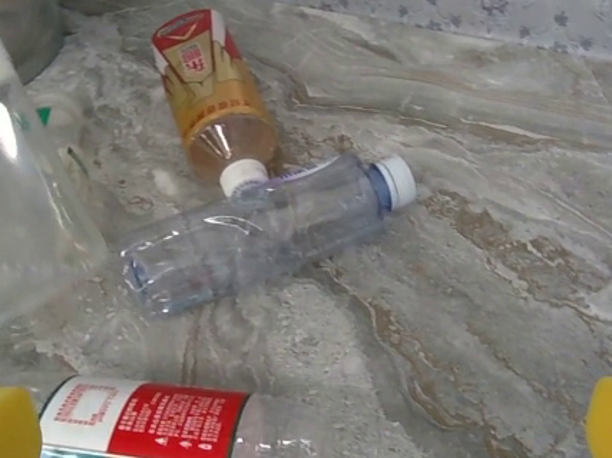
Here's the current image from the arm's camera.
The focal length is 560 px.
Input: Can you tell how far the surface at <281, 158> is from the camera?
Output: Approximately 16.7 inches.
Input: For this image, determine the depth of the surface at <235, 358>.
Output: Approximately 12.9 inches.
Input: the depth at the surface at <465, 264>?
Output: Approximately 13.8 inches.
